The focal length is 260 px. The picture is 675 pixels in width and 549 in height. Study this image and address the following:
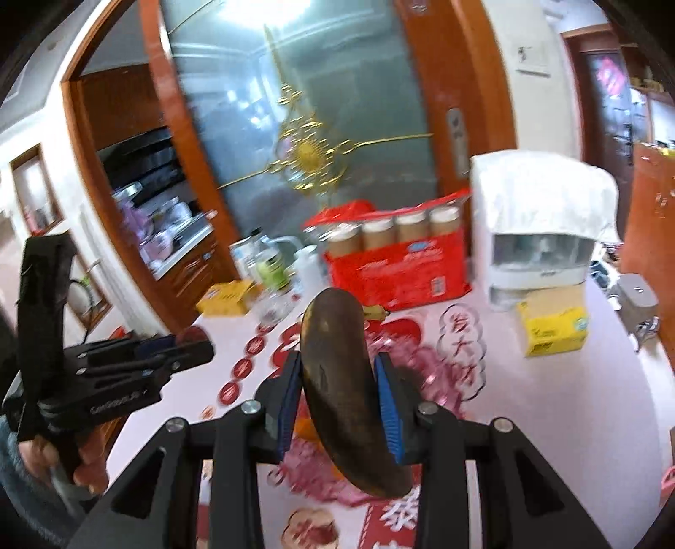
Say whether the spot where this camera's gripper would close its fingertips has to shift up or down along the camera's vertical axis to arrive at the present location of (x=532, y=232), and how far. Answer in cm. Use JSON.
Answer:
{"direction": "up", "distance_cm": 12.3}

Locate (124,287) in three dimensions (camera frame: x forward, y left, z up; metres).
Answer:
(1.170, 1.297, 0.018)

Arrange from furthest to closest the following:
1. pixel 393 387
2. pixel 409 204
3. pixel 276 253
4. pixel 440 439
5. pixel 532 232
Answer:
1. pixel 276 253
2. pixel 409 204
3. pixel 532 232
4. pixel 393 387
5. pixel 440 439

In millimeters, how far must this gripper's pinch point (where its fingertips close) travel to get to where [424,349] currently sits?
274

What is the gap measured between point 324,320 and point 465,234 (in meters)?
0.533

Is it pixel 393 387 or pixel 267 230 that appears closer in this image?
pixel 393 387

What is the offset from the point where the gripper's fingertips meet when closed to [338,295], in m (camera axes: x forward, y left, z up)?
(0.004, 0.001, 0.034)

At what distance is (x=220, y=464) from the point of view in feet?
0.174

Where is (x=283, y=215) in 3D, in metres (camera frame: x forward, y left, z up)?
(0.691, 0.154, 0.210)

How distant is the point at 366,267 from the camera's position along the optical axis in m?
0.479

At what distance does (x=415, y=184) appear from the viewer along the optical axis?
1.797 feet

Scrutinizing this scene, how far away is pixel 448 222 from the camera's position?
437 mm

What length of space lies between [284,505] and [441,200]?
0.576 m

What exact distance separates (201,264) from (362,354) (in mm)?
1728

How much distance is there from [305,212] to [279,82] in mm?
358

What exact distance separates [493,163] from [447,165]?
0.593 ft

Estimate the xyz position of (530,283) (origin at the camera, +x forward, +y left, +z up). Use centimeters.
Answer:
(36.5, -33.9, 1.3)

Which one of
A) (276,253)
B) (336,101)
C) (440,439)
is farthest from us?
(276,253)

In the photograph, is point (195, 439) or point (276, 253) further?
point (276, 253)

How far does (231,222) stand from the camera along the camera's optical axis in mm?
720

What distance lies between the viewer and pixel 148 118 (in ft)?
3.722

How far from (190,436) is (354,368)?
0.071 meters

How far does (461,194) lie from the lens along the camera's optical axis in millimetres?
425

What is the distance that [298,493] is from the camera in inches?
11.27

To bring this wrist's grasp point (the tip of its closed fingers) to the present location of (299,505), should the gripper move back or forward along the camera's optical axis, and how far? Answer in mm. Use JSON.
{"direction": "forward", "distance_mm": 140}

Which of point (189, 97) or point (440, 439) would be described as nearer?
point (440, 439)

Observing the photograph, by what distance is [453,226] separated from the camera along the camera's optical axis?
0.438 meters
